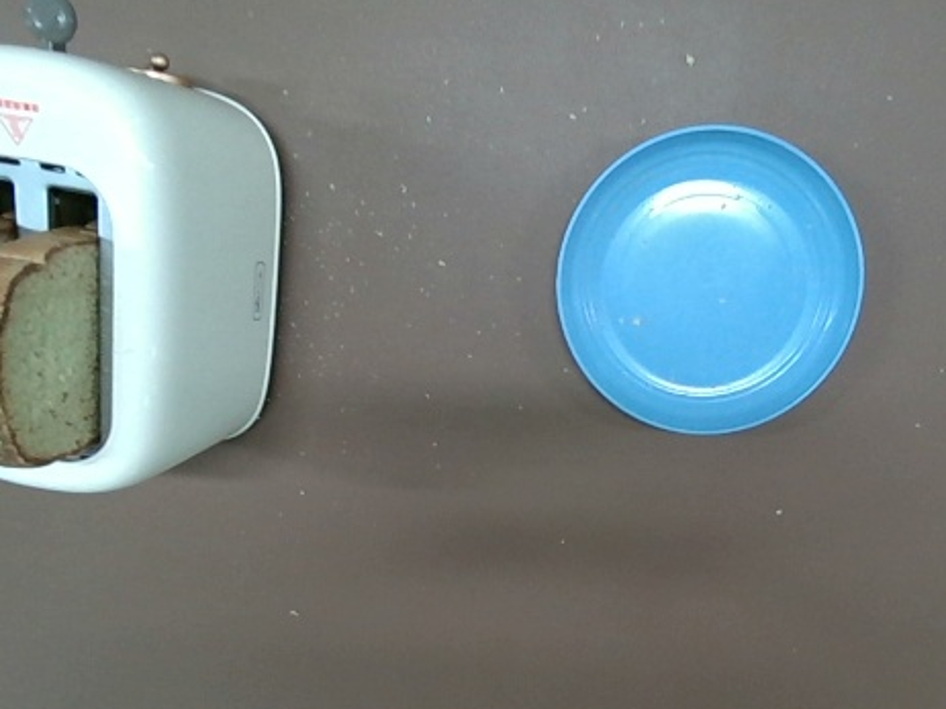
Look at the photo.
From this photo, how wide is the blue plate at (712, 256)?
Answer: About 19.6 cm.
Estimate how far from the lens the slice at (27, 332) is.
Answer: Depth: 34.6 cm.
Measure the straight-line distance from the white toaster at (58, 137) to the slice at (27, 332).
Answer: About 9.9 cm.
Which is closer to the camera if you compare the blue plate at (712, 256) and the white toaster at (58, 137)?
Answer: The nearer one is the white toaster.
